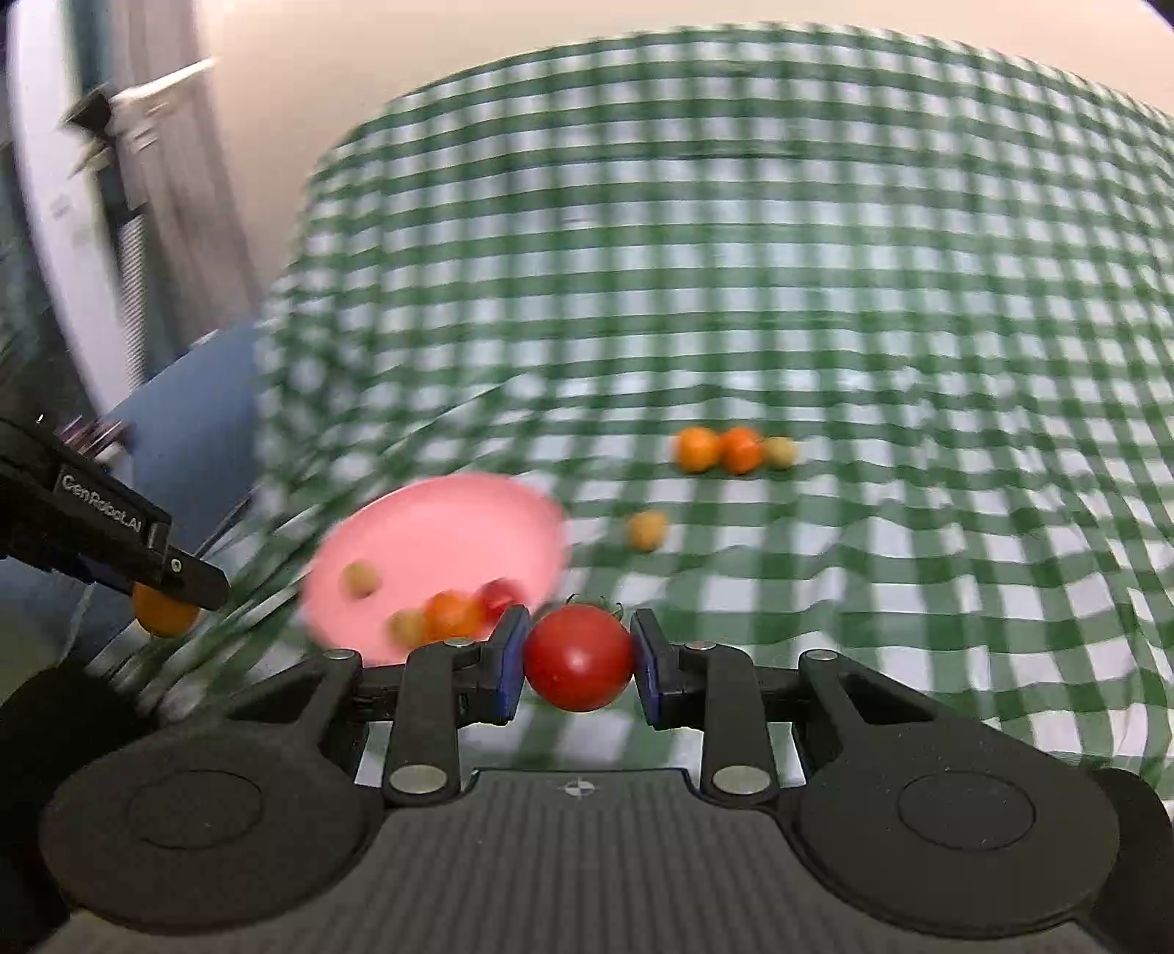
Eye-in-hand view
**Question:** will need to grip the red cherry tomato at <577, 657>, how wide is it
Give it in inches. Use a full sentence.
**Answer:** In reality, the red cherry tomato at <577, 657> is 1.0 inches wide.

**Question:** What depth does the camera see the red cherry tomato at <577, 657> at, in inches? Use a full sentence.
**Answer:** The estimated depth of the red cherry tomato at <577, 657> from the camera is 4.7 inches.

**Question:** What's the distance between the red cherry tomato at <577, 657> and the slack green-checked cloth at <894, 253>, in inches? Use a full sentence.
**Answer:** The distance from the red cherry tomato at <577, 657> to the slack green-checked cloth at <894, 253> is 25.0 inches.

